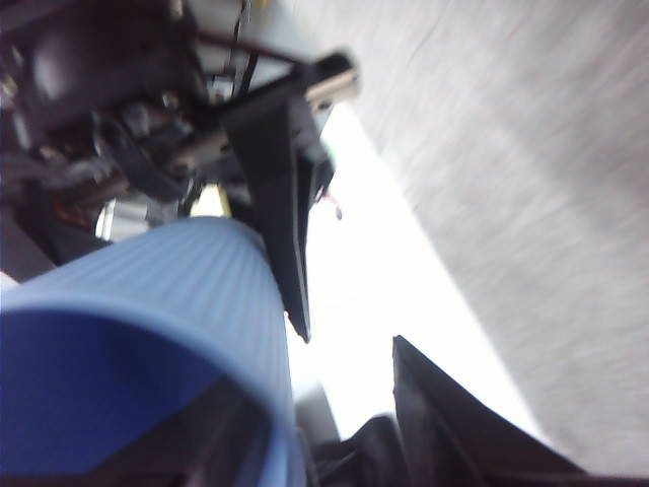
the depth at the held cup at <151, 304>? Give it in millimeters. Roughly is fine. 79
So how much further back is the surface at <473, 70> than the surface at <163, 277>, then? Give it in millimeters. Roughly is fine. 241
What's the depth to the surface at <597, 470>? Give it in millimeters. Roughly is fine. 244
Which would the camera see as farther away: the surface at <86, 179> or the surface at <389, 351>? surface at <389, 351>
Quick check: how far is the surface at <86, 179> from the held cup at <151, 304>? Give it in millimeters. Roughly is fine. 100
Work out how far the surface at <518, 119> is from the camera's viewpoint. Give it in millimeters. Roughly is fine. 297
